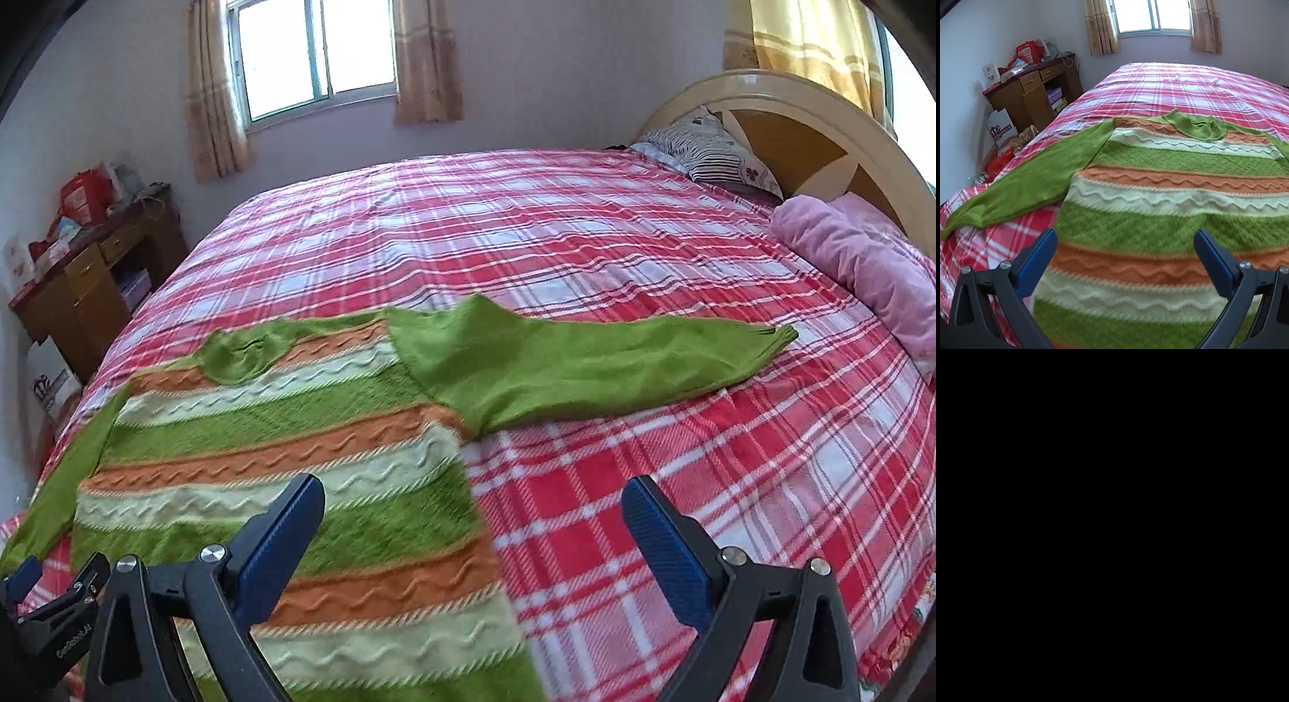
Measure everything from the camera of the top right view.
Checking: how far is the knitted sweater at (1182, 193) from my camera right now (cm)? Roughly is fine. 19 cm
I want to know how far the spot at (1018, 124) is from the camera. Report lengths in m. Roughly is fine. 1.45 m
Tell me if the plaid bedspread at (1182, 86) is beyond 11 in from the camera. yep
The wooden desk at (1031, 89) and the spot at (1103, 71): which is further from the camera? the spot at (1103, 71)
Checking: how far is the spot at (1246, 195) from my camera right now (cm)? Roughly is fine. 16 cm
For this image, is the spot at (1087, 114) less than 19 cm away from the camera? nope
